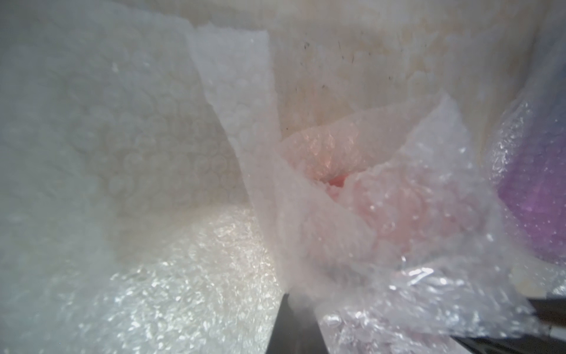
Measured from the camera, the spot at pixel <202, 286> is 132 millimetres away.
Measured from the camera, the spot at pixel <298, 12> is 116 millimetres away.
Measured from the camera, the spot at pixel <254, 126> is 121 millimetres away.
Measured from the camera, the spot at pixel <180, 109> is 106 millimetres away.
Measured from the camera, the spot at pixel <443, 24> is 160 millimetres away.
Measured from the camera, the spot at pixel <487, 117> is 210 millimetres away.
